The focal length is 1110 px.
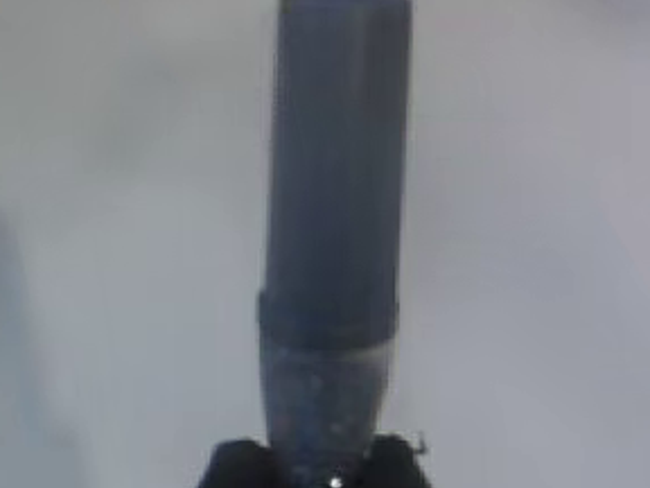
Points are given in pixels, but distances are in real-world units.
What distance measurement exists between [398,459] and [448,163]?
0.16 metres

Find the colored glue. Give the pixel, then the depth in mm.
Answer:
(339,202), 101 mm

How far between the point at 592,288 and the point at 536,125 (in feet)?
0.14

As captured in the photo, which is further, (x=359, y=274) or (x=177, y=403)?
(x=177, y=403)

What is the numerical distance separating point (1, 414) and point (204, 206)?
0.212ft

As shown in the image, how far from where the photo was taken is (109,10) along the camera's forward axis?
27.1cm

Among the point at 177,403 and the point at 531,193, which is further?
the point at 531,193

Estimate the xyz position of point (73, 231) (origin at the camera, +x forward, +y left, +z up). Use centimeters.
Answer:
(25.3, 5.8, 0.3)

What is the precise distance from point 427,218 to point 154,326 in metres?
0.07

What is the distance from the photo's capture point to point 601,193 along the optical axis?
27.0 cm

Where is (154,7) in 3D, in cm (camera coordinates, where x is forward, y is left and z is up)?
(27.2, 4.2, 5.8)

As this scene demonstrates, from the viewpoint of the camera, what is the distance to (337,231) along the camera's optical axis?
10.2cm

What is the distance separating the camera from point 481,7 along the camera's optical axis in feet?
0.93

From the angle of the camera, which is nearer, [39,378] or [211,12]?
[39,378]

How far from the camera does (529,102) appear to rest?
276 millimetres

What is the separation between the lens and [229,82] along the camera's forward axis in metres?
0.27

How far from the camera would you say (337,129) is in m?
0.10

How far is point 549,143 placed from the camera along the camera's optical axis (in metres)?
0.27
